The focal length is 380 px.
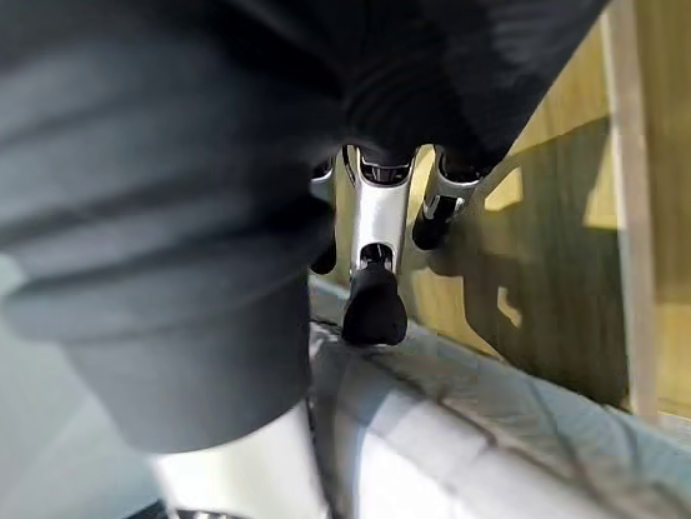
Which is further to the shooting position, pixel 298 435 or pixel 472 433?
pixel 472 433

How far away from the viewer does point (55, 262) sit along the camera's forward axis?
0.146 ft

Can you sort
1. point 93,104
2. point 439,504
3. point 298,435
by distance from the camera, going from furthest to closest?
point 439,504
point 298,435
point 93,104

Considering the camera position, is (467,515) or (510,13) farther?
(467,515)

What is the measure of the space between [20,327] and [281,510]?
0.154 feet

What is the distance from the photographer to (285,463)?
59 millimetres

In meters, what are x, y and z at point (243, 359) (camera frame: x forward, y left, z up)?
(0.051, 0.014, -0.014)

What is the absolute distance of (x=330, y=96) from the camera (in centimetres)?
5.4

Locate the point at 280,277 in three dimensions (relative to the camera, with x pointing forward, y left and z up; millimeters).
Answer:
(52, 9, -2)

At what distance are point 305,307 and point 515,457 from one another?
68 millimetres

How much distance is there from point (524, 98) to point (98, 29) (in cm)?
7.2

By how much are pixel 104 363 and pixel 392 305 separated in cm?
11.1

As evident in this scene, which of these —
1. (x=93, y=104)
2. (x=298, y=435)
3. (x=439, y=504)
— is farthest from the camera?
(x=439, y=504)

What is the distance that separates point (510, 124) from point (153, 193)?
0.074 metres

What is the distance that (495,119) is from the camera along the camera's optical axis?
0.081 metres

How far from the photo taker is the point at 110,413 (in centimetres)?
5.4

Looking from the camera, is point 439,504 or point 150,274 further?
point 439,504

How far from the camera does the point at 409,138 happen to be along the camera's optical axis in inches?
3.20

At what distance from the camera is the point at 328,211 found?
0.204 ft

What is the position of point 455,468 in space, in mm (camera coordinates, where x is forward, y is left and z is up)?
(85, -26, -49)

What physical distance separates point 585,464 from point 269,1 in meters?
0.111

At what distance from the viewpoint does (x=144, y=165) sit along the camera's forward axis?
0.041 meters

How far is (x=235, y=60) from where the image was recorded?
0.042 m
